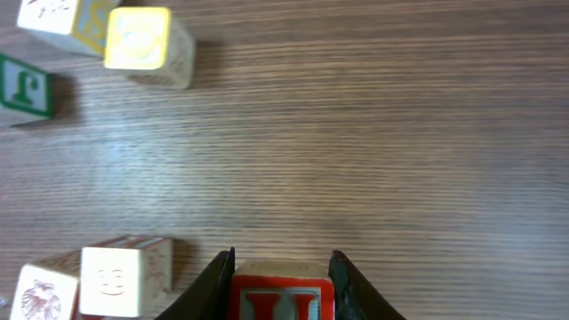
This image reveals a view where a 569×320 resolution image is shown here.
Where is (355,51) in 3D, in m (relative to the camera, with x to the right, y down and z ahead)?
(0.040, -0.059, 0.156)

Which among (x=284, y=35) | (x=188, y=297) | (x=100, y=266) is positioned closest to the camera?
(x=188, y=297)

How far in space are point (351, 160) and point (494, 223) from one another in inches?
2.99

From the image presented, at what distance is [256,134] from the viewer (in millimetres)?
158

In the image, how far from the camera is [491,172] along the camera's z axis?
14.3 centimetres

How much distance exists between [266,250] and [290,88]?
3.46 inches

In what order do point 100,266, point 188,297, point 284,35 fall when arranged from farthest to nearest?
1. point 284,35
2. point 100,266
3. point 188,297

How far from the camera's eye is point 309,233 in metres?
0.150

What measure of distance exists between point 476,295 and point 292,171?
0.357 ft

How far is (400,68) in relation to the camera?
0.500 feet

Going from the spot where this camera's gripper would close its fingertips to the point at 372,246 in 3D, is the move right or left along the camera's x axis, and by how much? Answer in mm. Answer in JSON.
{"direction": "right", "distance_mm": 47}

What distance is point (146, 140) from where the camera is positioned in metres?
0.165

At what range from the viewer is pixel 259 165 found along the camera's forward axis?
0.156m

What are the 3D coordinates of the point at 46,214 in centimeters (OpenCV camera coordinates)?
(-13.9, 3.3, 16.9)

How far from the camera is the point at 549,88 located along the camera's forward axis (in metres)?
0.143

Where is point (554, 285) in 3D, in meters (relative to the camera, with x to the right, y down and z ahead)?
(0.129, 0.060, 0.136)

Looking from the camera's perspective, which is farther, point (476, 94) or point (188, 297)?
point (476, 94)

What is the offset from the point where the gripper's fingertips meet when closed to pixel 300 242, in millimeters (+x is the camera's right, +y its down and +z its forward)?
(10, 8, 56)

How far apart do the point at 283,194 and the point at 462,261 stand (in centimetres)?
9.5

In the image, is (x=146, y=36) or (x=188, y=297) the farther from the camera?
(x=146, y=36)

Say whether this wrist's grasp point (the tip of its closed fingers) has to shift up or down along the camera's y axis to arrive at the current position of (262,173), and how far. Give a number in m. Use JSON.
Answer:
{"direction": "up", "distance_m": 0.027}

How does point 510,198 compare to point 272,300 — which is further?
point 510,198

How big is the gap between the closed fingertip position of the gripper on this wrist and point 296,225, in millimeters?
57

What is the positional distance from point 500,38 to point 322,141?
0.106 metres

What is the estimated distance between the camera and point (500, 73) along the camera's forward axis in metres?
0.146

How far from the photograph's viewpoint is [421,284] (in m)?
0.142

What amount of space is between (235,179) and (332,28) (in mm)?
98
